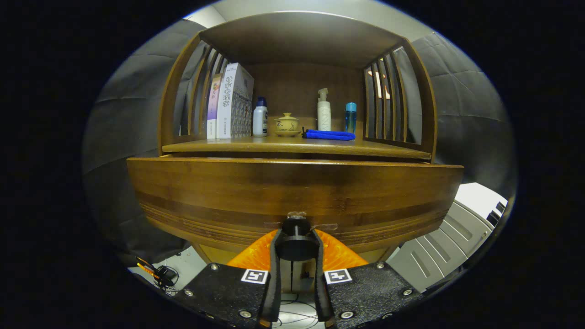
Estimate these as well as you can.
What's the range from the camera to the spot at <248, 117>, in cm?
About 44.3 cm.
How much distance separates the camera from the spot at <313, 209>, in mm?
Its depth is about 138 mm.
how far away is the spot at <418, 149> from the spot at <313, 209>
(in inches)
About 11.1 in.
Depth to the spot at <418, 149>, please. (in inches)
Its depth is about 9.4 in.
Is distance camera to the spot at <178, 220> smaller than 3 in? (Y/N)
N
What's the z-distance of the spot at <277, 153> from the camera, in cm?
Estimated at 20.6 cm.
